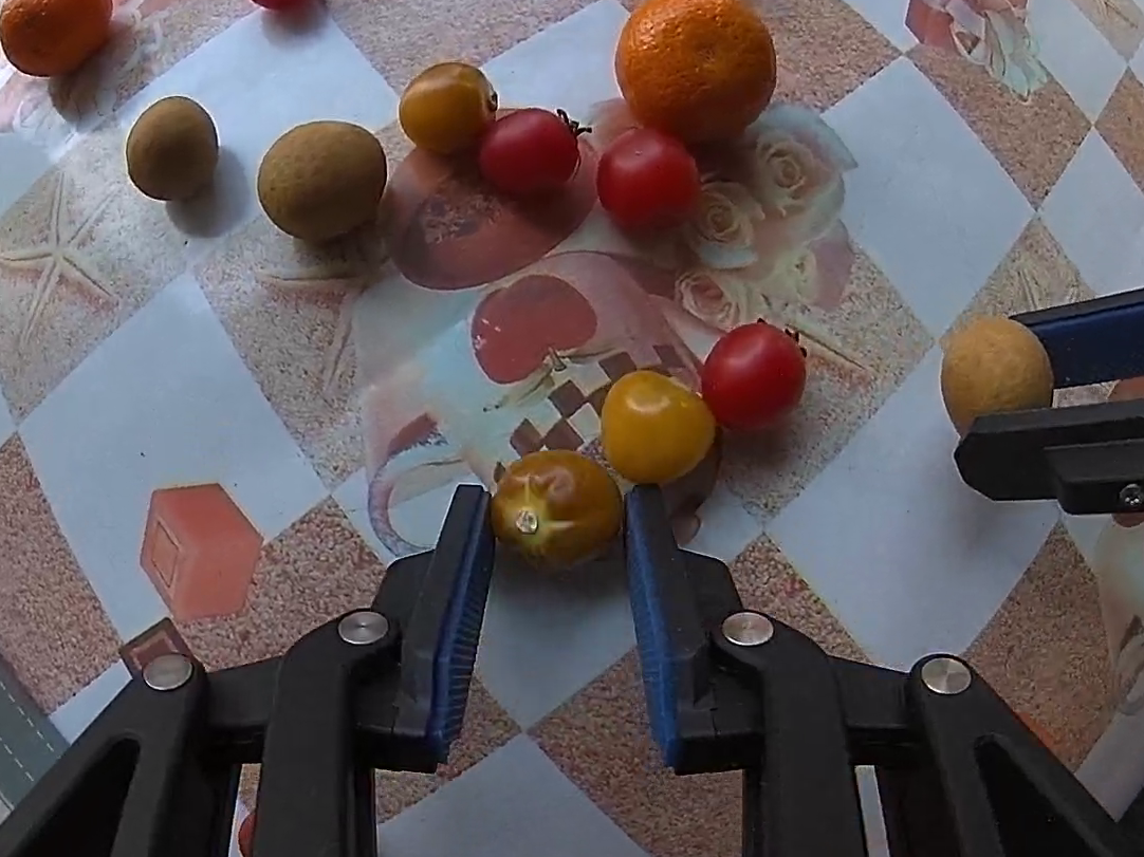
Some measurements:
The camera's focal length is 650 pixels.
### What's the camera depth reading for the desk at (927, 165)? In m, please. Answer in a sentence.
By my estimate, the desk is 0.156 meters from the camera.

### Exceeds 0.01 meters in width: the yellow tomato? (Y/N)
Y

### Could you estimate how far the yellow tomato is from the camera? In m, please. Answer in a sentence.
In this image, the depth of the yellow tomato is roughly 0.111 meters.

